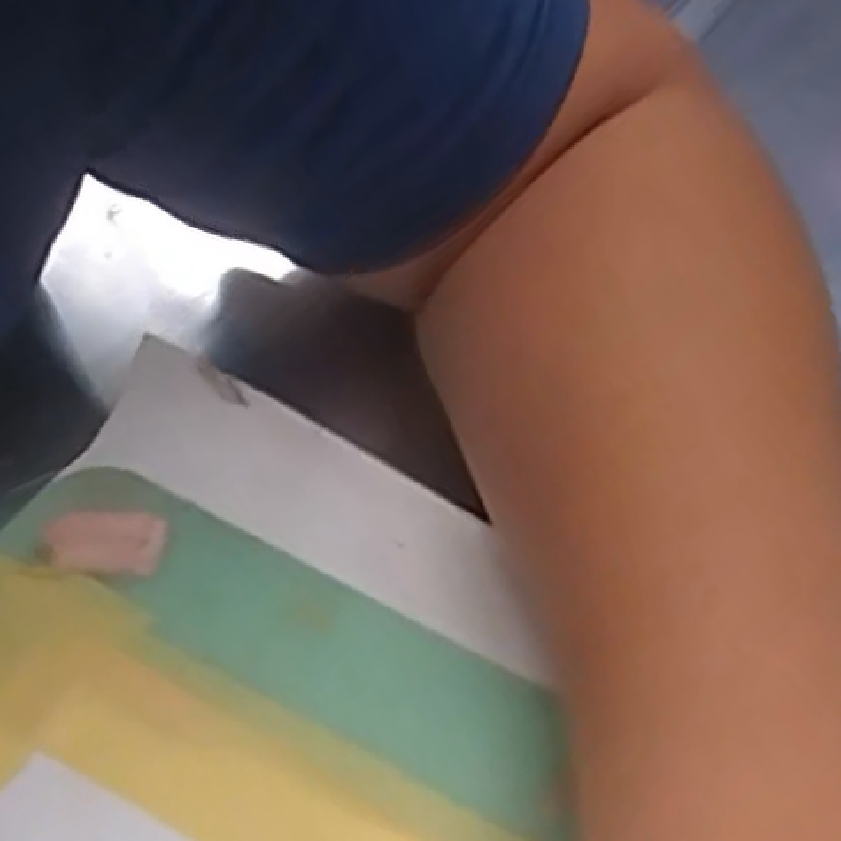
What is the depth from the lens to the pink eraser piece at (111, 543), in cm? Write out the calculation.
Edges: (41, 542), (166, 544)
Actual span across the view ≈ 3.4 cm
Apparent span = √((166 - 41)² + (544 - 542)²) = 125 px
Focal length ≈ 1250 px
Depth = focal length · actual span / apparent span = 1250 · 3.4 / 125 = 34.0 cm
